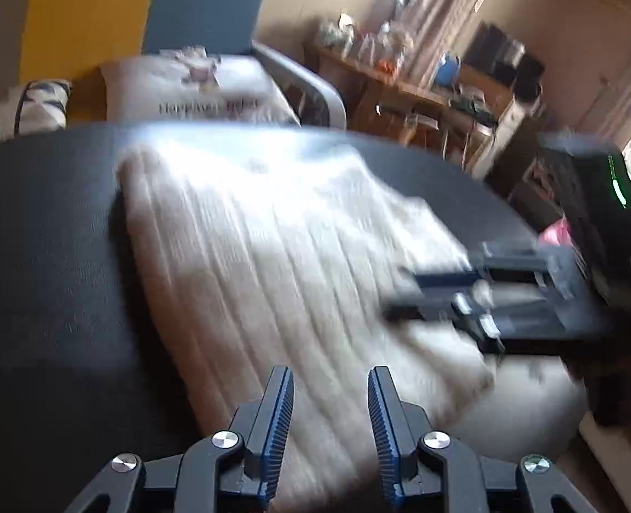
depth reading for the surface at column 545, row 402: 0.246 metres
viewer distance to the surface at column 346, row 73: 1.354 metres
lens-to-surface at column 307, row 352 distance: 0.152 metres
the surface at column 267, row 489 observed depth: 0.066 metres
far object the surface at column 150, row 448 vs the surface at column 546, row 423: the surface at column 546, row 423
